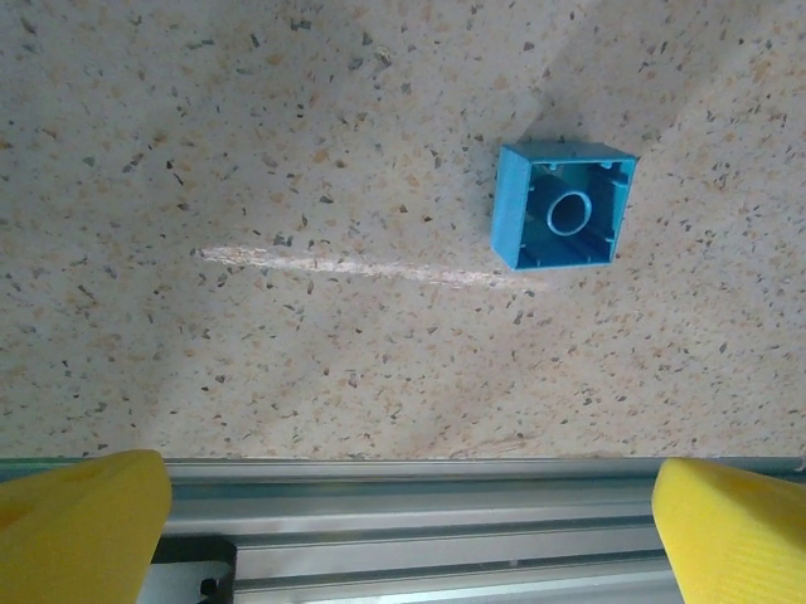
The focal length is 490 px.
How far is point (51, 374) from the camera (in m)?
0.149
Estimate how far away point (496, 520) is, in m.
0.234
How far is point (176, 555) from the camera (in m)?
0.194
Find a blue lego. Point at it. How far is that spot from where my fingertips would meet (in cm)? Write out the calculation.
Where the fingertips would meet: at (409, 481), depth ≈ 9.3 cm
Blue lego: at (561, 191), depth ≈ 13.0 cm
Forward = object depth - fingertip depth = 13.0 - 9.3 = 3.7 cm
Right of the fingertips ≈ 4.1 cm
Down from the fingertips ≈ -6.3 cm
Total distance = √(forward² + right² + down²) = √(3.7² + 4.1² + (-6.3)²) = 8.4 cm
